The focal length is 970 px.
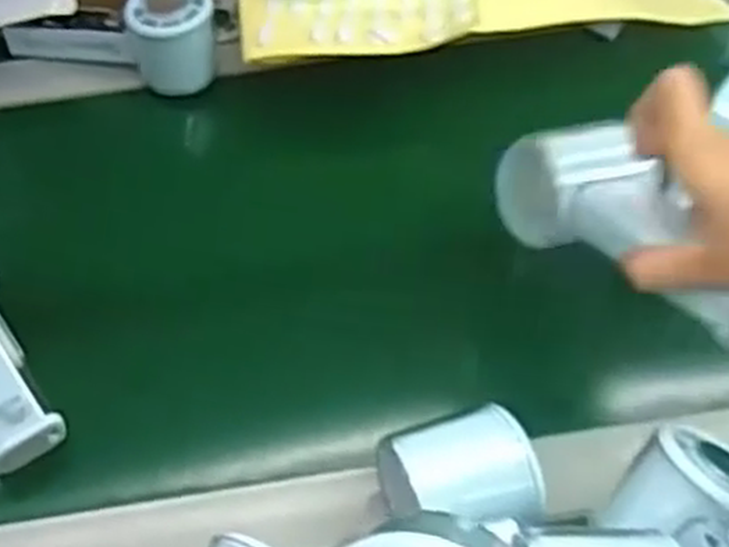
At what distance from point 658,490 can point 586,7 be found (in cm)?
36.8

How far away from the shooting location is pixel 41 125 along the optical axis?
0.678 meters

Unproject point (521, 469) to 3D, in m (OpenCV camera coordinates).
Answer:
(0.064, 0.084, 0.450)

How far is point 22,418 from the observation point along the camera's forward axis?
464 mm

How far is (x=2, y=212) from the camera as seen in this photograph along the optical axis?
69.2 centimetres

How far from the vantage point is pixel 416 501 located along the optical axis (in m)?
0.438

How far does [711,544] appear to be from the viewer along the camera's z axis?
0.422 m

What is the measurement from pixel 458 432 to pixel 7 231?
0.404 meters

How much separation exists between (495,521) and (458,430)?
1.61 inches

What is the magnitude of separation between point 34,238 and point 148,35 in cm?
19.6

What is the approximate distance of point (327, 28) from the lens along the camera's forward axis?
60.8 centimetres

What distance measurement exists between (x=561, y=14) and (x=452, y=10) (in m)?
0.096

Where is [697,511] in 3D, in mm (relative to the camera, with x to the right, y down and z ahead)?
(131, 95, 437)

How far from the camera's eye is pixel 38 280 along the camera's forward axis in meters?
0.715

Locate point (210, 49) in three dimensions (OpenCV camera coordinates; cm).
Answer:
(-10.5, -15.3, 64.3)

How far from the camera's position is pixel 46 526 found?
1.489ft

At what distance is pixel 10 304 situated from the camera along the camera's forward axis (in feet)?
2.348
